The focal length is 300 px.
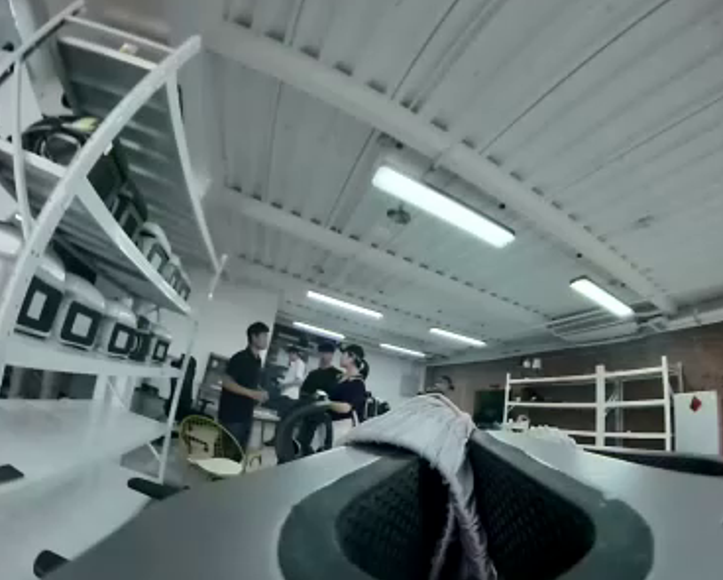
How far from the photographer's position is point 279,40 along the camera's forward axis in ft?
5.16

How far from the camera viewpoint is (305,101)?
198.6 centimetres

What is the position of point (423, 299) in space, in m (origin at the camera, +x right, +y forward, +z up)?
(1.006, 4.826, -0.165)

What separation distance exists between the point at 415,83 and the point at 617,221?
2059 millimetres

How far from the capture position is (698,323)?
2.21 m

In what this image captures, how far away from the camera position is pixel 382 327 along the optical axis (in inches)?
222.56

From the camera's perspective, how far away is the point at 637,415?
9.210 feet

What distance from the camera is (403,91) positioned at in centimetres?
167.8

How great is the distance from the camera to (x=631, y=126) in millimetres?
1178

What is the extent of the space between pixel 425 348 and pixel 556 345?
249.9 centimetres

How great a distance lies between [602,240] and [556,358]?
306.9 centimetres

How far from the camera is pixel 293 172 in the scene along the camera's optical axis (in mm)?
2793

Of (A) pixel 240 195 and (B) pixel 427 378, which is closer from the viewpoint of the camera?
(A) pixel 240 195

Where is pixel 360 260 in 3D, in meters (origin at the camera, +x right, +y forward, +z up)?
(-0.019, 3.726, 0.364)

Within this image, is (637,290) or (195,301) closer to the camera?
(637,290)

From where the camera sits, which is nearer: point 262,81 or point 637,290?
point 262,81

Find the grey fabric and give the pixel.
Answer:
(419, 429)

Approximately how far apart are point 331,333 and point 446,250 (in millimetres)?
3570
